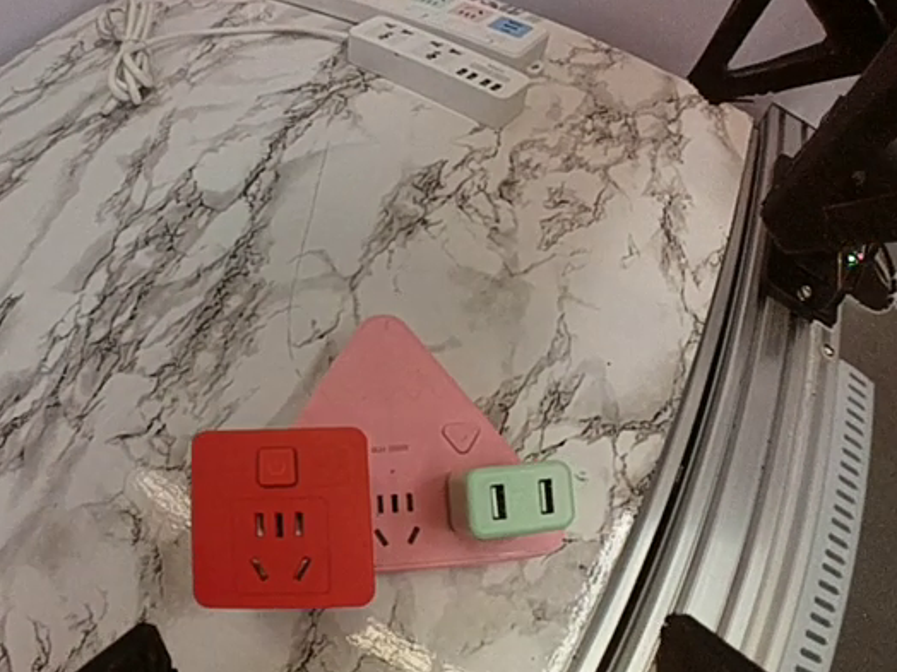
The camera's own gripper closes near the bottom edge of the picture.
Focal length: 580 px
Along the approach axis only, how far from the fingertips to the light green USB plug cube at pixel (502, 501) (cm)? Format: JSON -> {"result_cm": 9.7}
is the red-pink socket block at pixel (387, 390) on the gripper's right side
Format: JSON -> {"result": false}
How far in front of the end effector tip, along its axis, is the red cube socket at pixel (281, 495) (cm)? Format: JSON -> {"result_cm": 8.2}
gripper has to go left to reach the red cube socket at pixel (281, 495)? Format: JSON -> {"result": true}
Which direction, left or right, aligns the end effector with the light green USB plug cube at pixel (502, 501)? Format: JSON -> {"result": "right"}
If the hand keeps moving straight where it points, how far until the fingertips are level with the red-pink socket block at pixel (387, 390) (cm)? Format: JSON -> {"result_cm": 16.4}
